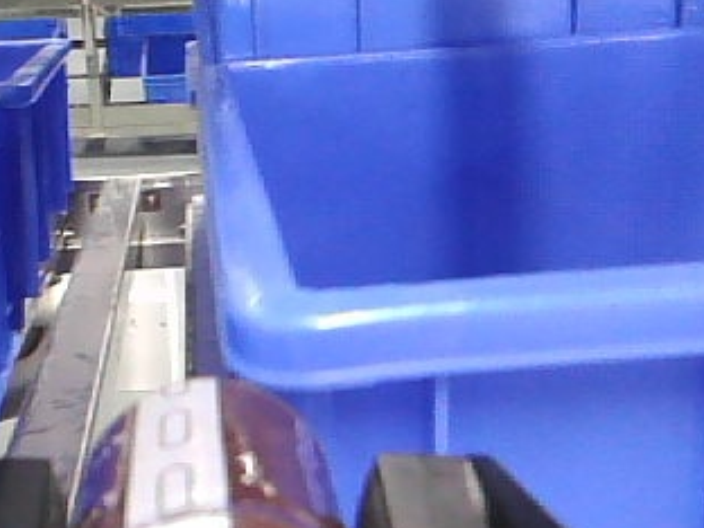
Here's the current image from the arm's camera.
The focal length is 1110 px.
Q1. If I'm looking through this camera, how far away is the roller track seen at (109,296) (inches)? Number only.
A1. 30.4

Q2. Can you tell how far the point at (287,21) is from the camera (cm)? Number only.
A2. 67.8

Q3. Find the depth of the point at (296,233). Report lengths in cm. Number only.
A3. 67.9

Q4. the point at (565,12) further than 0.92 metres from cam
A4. No

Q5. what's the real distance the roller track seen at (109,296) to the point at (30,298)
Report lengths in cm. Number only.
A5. 5.7

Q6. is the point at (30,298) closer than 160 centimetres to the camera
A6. Yes

